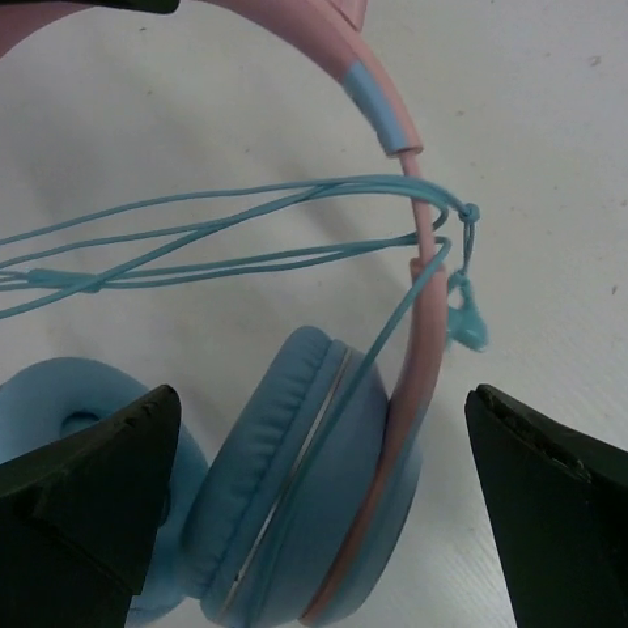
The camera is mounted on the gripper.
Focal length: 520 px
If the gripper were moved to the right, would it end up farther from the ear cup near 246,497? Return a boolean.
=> true
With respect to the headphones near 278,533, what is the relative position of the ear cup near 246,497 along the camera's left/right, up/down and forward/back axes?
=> 8 mm left, 9 mm up, 1 mm forward
